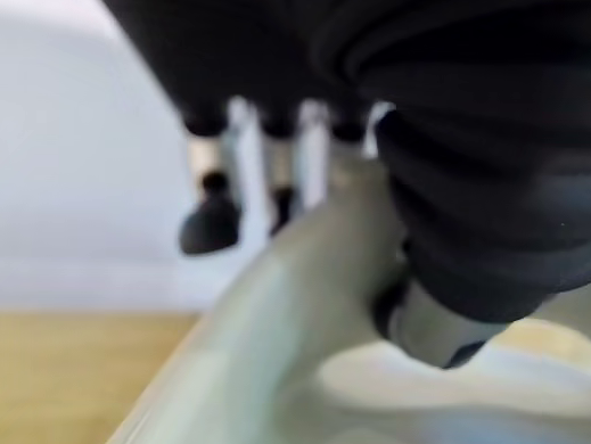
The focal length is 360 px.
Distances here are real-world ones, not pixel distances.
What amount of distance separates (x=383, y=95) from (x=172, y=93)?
0.204 feet

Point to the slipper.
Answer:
(300, 410)

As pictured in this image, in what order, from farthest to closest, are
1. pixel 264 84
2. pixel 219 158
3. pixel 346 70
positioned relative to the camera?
1. pixel 219 158
2. pixel 264 84
3. pixel 346 70

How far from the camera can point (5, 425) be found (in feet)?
0.56

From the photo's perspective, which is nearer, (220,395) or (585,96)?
(585,96)

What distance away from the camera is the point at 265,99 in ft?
0.34

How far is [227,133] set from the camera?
128mm

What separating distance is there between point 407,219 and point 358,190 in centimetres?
3.4

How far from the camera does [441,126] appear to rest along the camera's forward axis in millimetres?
64

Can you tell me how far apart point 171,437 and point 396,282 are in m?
0.08

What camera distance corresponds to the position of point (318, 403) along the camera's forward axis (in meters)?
0.16

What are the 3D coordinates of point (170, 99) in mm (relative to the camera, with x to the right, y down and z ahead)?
(-34, -34, 108)

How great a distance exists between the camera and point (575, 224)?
0.06 meters

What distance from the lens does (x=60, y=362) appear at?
0.19m

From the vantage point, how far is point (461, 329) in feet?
0.29

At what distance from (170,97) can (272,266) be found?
0.180 feet

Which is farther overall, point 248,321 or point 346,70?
point 248,321

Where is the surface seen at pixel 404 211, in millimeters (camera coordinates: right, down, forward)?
(25, -2, 80)
